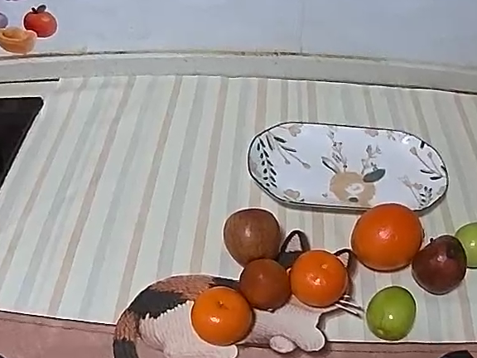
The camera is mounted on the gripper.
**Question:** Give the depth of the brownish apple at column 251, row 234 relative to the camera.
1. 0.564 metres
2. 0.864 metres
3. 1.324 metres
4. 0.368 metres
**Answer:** 1

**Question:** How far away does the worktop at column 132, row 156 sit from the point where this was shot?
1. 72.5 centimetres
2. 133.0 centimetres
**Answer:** 1

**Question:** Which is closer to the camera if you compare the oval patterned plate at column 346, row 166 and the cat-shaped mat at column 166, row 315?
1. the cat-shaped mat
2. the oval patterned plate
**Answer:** 1

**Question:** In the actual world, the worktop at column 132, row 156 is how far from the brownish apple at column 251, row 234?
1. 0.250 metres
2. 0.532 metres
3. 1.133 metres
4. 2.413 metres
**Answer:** 1

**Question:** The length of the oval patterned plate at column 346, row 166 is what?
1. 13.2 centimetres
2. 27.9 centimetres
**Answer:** 2

